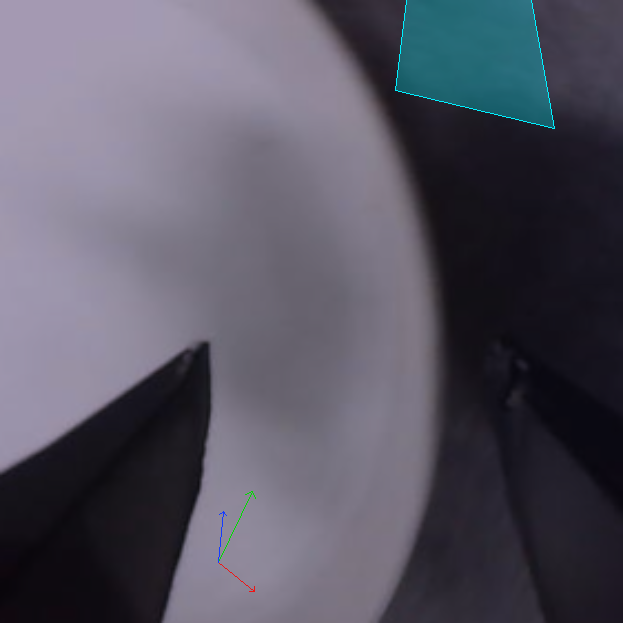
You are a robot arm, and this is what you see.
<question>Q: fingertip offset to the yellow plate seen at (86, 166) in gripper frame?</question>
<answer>Left 0.06 m, up 0.01 m, forward 0.07 m</answer>
